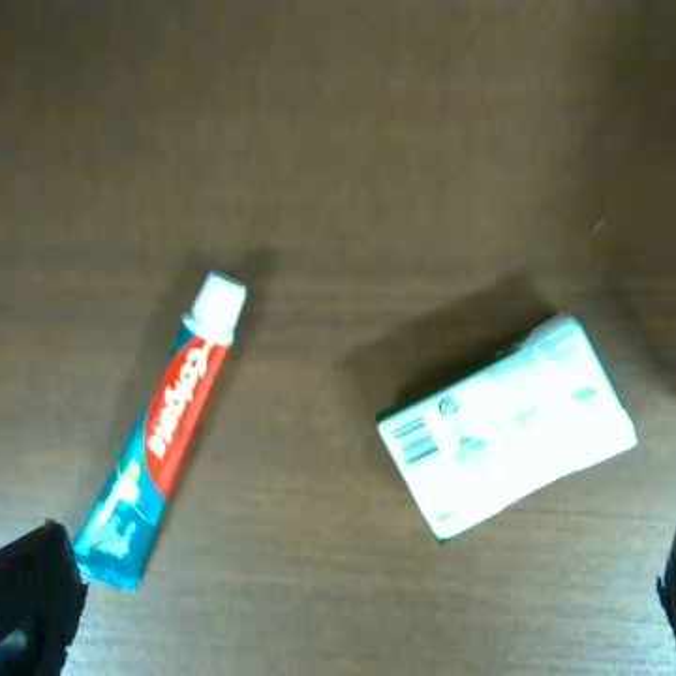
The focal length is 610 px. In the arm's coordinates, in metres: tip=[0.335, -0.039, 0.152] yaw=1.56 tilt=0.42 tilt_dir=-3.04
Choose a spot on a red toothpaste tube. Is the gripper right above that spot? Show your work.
Red toothpaste tube: pixel (119, 534)
Going straight down, the gripper lands at: (391, 417)
Gap right in the picture ~ -0.113 m
Gap up in the picture ~ -0.054 m
Picture right, in the arm's axes = (cos(yaw), sin(yaw)) = (cos(1.56), sin(1.56)) = (0.011, 1.000)
Picture up, in the arm's axes = (-sin(yaw), cos(yaw)) = (-1.000, 0.011)
Move = gap right * picture right + gap up * picture up = -0.113 * (0.011, 1.000) + (-0.054) * (-1.000, 0.011) = (0.053, -0.114) m
Goal = tip + move = (0.335, -0.039) + (0.053, -0.114) = (0.388, -0.153) m
Distance to move = sqrt(0.053**2 + (-0.114)**2) = 0.126 m
Lined up (within 0.02 m)? 0.126 >= 0.02, so no
